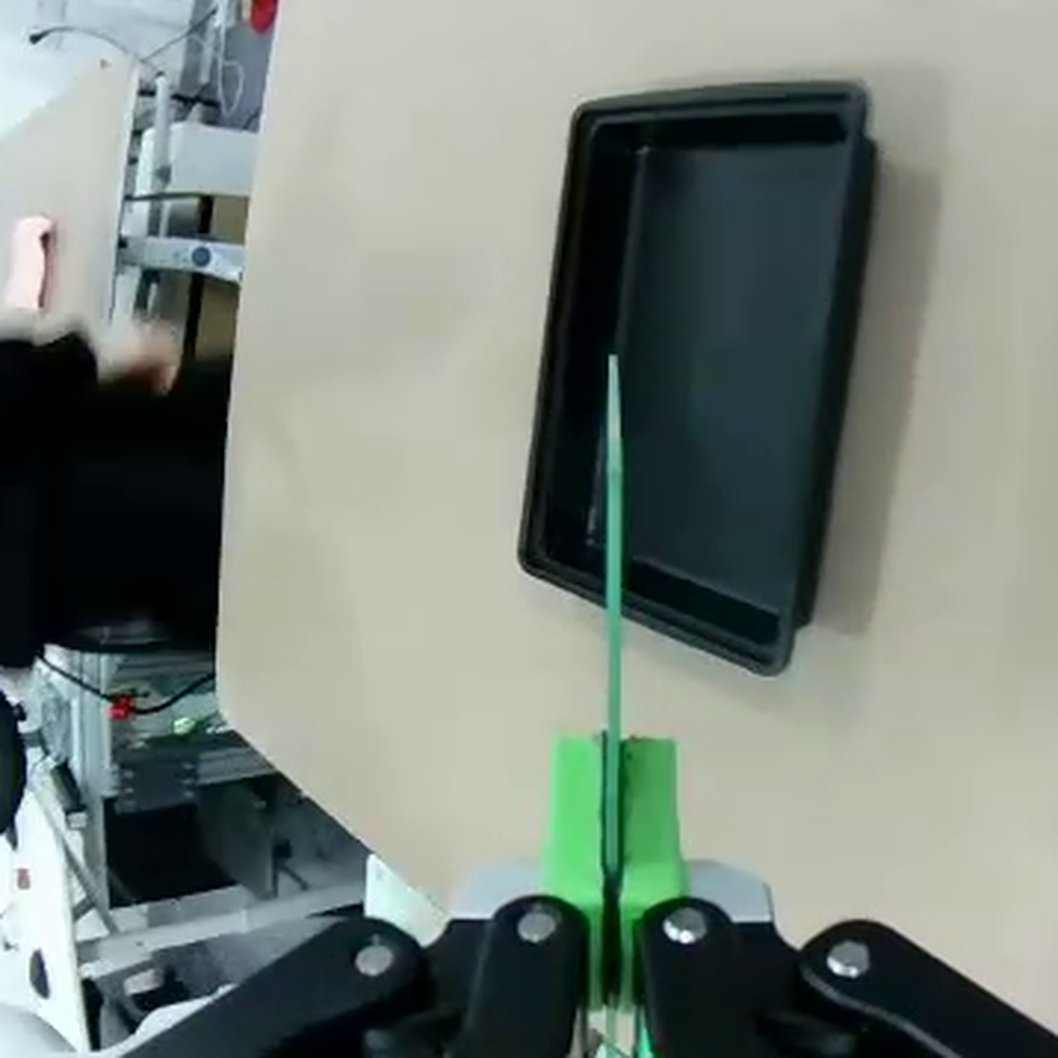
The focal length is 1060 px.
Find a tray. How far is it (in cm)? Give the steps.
Pixel: (710, 220)
Edge pixels: (659, 631), (731, 89)
Span in the image = sqrt((731 - 659)^2 + (631 - 89)^2) = 547 px
Actual span: about 18.9 cm
Distance = focal length * actual span / span in the image = 1060 * 18.9 / 547 = 36.6 cm
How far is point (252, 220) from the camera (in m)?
0.68
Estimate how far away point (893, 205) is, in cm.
32.9
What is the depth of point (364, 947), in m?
0.10
